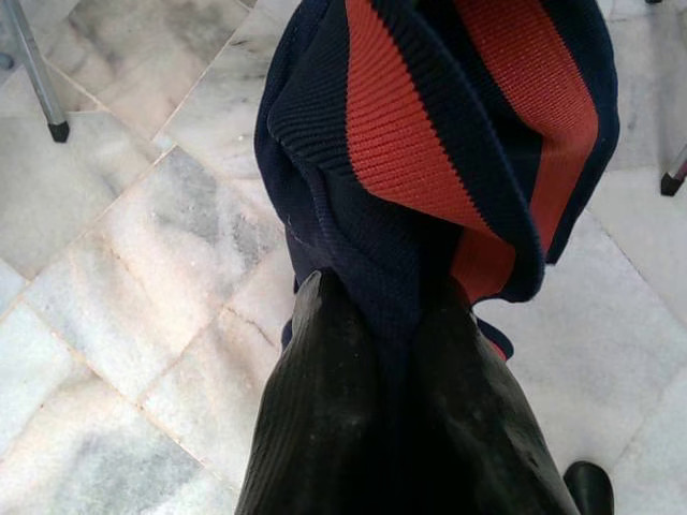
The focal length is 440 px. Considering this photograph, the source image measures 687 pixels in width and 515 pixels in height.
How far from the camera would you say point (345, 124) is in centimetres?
6.2

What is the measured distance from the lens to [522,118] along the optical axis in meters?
0.074

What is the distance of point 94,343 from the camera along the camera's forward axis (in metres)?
0.666

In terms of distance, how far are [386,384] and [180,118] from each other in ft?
2.640

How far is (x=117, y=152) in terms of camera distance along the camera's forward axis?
29.40 inches

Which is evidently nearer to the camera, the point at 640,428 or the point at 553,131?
the point at 553,131

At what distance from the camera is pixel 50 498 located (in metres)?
0.614

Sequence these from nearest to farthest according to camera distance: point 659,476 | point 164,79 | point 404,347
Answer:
point 404,347, point 659,476, point 164,79

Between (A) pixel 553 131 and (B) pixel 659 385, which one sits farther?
(B) pixel 659 385

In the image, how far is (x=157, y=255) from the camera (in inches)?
27.53

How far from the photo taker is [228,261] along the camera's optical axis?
27.35 inches

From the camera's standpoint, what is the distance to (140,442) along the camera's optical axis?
24.80 inches

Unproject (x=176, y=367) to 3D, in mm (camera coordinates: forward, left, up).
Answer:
(656, 259, -170)

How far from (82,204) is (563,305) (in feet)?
2.619

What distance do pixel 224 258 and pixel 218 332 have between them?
0.118 metres

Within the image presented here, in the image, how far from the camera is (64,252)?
0.704 m

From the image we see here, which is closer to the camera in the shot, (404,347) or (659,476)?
(404,347)

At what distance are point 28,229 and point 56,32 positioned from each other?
394mm

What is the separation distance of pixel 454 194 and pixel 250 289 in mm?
647

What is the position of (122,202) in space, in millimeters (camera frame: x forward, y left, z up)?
(724, 376, 89)

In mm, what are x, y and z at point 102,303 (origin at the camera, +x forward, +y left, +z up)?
(682, 388, -75)

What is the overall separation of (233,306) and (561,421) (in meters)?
0.519

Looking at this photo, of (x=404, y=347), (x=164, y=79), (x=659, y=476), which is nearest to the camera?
(x=404, y=347)
